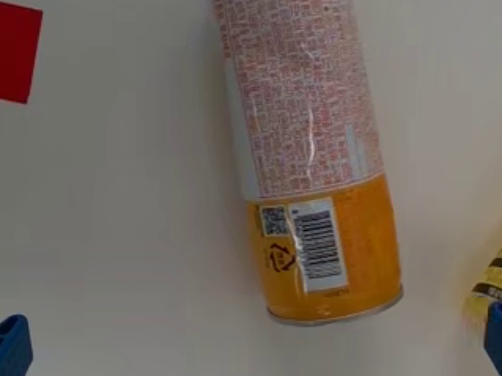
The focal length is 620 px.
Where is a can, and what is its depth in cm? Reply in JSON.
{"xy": [301, 112], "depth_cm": 20.5}
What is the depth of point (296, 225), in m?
0.208
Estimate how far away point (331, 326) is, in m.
0.262
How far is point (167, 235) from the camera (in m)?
0.244
